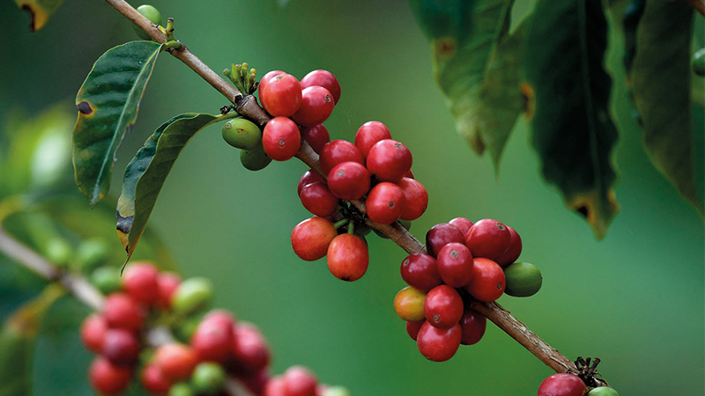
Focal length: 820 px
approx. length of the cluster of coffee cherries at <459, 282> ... 5cm
